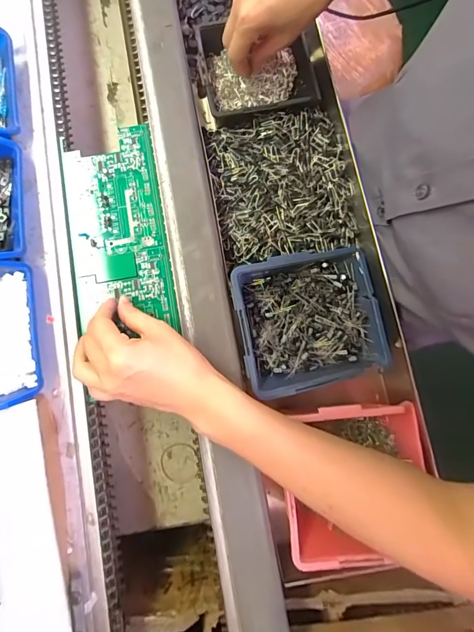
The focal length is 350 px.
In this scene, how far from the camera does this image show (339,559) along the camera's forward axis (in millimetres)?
364

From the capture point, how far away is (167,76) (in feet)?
1.031

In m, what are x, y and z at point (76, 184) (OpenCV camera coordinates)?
(-0.167, -0.136, 0.322)

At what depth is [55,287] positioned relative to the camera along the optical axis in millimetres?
320

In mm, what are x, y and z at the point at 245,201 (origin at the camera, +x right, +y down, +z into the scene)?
(7, -134, 385)

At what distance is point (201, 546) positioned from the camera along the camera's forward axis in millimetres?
497

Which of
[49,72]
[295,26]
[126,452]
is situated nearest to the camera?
[295,26]

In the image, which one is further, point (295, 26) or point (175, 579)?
point (175, 579)

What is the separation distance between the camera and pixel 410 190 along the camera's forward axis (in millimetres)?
258

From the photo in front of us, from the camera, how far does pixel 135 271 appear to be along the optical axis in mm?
340

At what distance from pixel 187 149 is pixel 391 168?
18.1 cm

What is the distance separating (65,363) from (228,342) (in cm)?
15.1

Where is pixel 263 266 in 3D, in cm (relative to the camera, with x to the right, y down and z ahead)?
(2.1, -5.3, 34.3)

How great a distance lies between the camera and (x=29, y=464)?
0.956 feet

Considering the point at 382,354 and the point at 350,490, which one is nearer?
the point at 350,490

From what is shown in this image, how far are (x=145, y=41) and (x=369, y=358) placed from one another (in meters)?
0.403

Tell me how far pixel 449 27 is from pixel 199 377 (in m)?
0.296

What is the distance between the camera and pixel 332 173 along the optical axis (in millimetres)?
375

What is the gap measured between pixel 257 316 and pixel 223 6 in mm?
378

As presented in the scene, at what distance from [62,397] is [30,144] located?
253 millimetres

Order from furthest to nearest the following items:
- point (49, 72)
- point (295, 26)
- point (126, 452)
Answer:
point (126, 452) > point (49, 72) > point (295, 26)

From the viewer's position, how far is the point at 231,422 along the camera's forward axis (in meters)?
0.296

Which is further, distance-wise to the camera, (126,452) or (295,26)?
(126,452)
